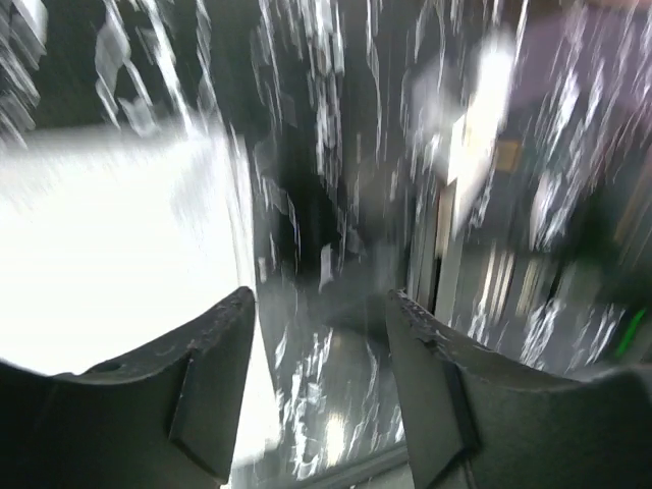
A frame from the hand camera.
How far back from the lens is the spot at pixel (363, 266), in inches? 13.9 in
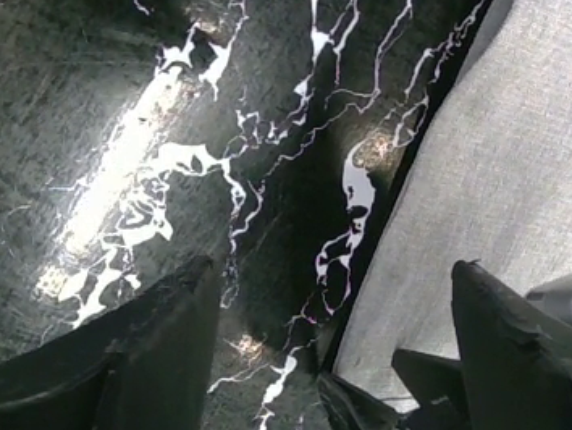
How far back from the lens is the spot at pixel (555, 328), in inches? 3.9 in
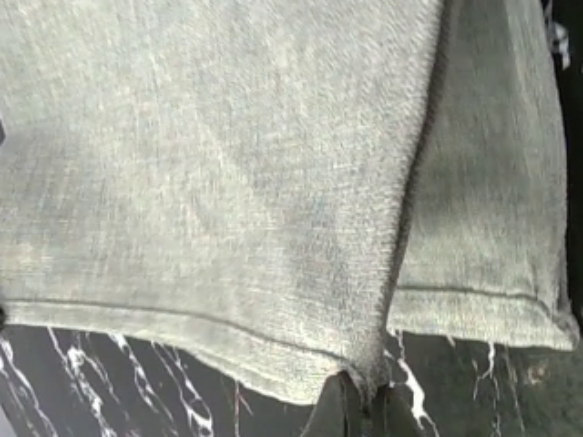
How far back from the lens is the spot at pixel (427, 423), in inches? 9.3 in
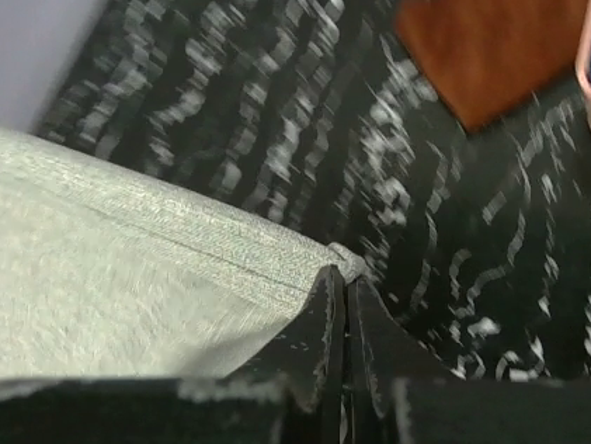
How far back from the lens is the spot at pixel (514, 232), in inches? 17.4 in
